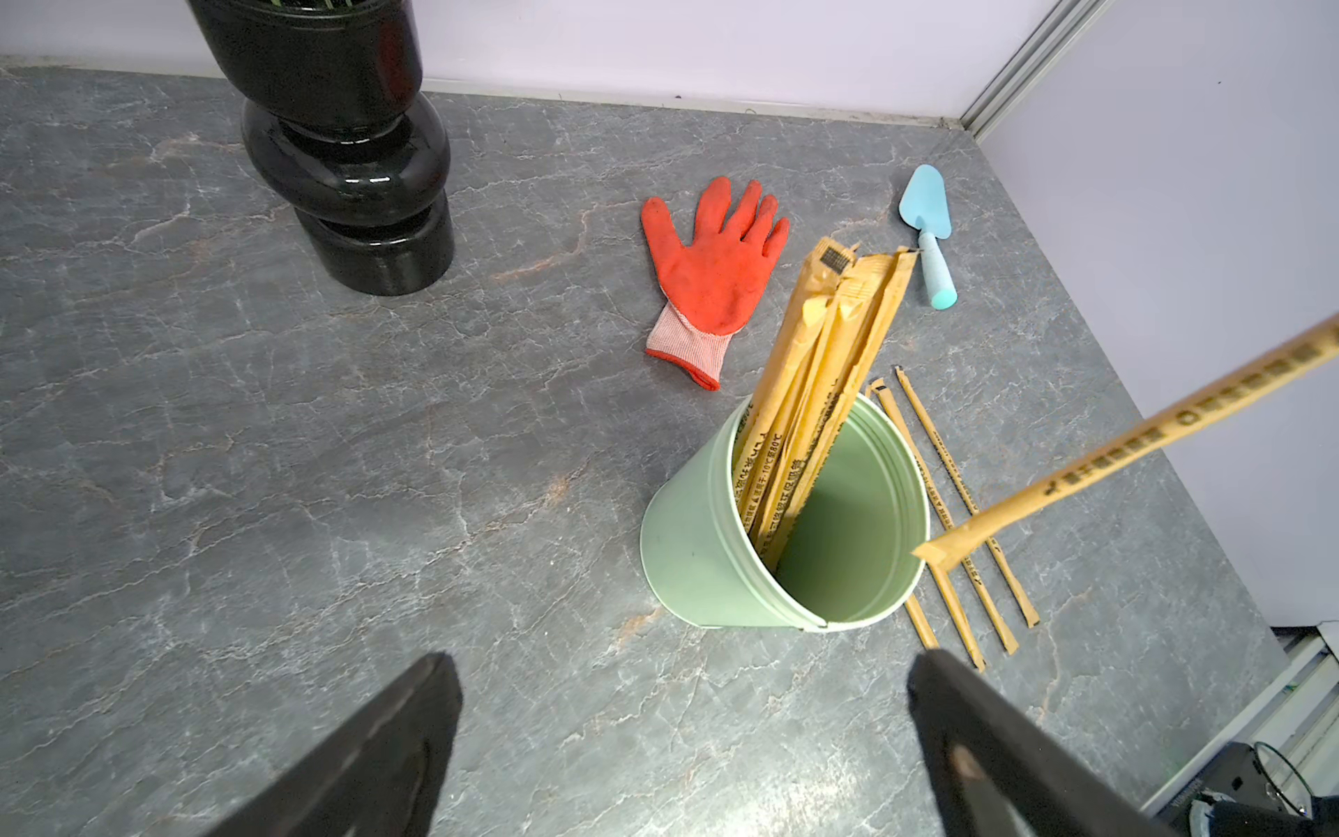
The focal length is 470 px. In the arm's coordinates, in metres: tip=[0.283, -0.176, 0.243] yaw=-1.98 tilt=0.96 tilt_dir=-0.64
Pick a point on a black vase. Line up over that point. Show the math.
Black vase: pixel (341, 126)
Where the gripper would land: (562, 665)
Offset right in the image: about -0.145 m
Offset up in the image: about 0.226 m
Image right, in the arm's axes = (cos(yaw), sin(yaw)) = (cos(-1.98), sin(-1.98)) = (-0.398, -0.917)
Image up, in the arm's axes = (-sin(yaw), cos(yaw)) = (0.917, -0.398)
Move = offset right * image right + offset up * image up = -0.145 * (-0.398, -0.917) + 0.226 * (0.917, -0.398) = (0.265, 0.043) m
Target = tip + move = (0.283, -0.176) + (0.265, 0.043) = (0.548, -0.133) m
Distance to move = sqrt(0.265^2 + 0.043^2) = 0.268 m
Already lined up (within 0.02 m)? 0.268 >= 0.02, so no
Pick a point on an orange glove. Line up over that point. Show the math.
Orange glove: pixel (713, 274)
Where the gripper would land: (562, 665)
Offset right in the image: about 0.103 m
Offset up in the image: about 0.296 m
Image right, in the arm's axes = (cos(yaw), sin(yaw)) = (cos(-1.98), sin(-1.98)) = (-0.398, -0.917)
Image up, in the arm's axes = (-sin(yaw), cos(yaw)) = (0.917, -0.398)
Move = offset right * image right + offset up * image up = 0.103 * (-0.398, -0.917) + 0.296 * (0.917, -0.398) = (0.230, -0.212) m
Target = tip + move = (0.283, -0.176) + (0.230, -0.212) = (0.513, -0.388) m
Distance to move = sqrt(0.230^2 + (-0.212)^2) = 0.313 m
Already lined up (within 0.02 m)? 0.313 >= 0.02, so no
